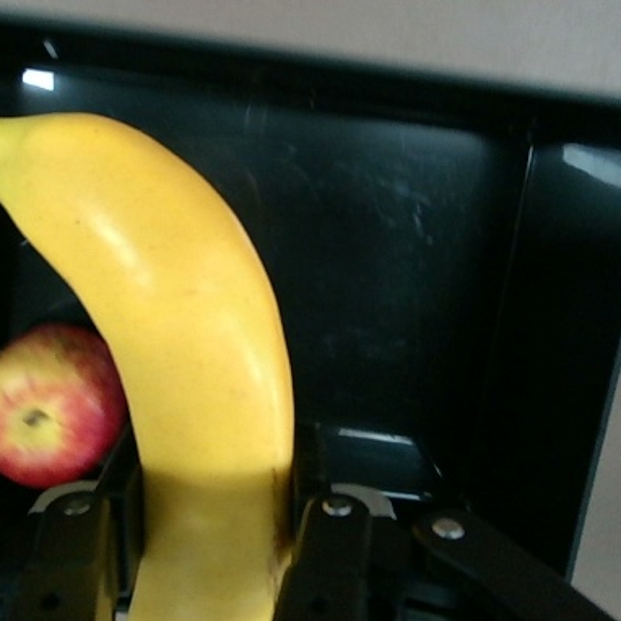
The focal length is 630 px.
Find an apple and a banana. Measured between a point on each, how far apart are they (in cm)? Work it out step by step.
Apple: pixel (46, 400), depth ≈ 28.8 cm
Banana: pixel (165, 270), depth ≈ 12.3 cm
Gap across the image ≈ 10.5 cm
Depth gap = 28.8 - 12.3 = 16.5 cm
Total distance = √(gap across the image² + depth gap²) = √(10.5² + 16.5²) = 19.6 cm
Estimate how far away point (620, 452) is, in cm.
36.8
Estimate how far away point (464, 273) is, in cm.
34.8
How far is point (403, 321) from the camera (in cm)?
35.2
